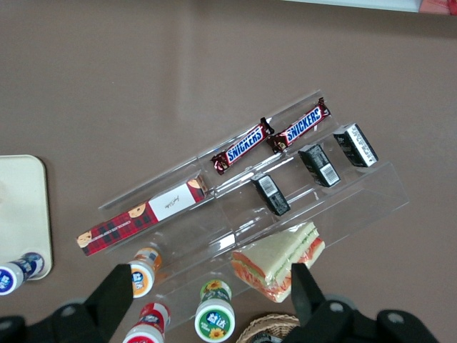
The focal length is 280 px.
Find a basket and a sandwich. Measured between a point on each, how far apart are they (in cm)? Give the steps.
Basket: at (276, 325), depth: about 56.4 cm
Sandwich: at (262, 264), depth: about 37.3 cm
Difference in the image plane: about 19.9 cm
Depth difference = 56.4 - 37.3 = 19.1 cm
Distance = sqrt(difference in the image plane^2 + depth difference^2) = sqrt(19.9^2 + 19.1^2) = 27.6 cm
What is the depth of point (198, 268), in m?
0.59
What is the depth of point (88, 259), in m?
0.59
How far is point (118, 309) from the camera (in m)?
0.12
